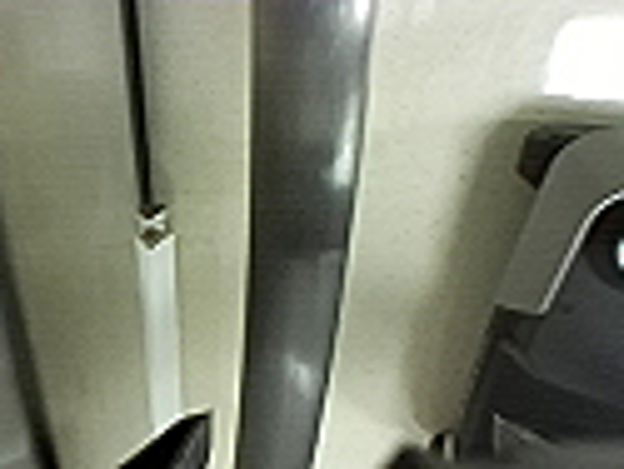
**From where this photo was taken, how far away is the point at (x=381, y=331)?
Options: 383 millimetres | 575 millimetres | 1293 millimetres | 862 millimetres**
862 millimetres

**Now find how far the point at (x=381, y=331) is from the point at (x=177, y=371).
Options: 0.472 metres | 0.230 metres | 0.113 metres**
0.472 metres

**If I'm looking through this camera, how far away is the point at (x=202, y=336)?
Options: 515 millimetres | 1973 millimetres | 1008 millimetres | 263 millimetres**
1008 millimetres

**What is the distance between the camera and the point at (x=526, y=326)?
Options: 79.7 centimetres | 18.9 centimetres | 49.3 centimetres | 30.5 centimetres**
49.3 centimetres

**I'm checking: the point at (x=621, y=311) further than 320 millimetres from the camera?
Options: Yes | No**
Yes

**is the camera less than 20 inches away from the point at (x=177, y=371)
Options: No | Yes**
No

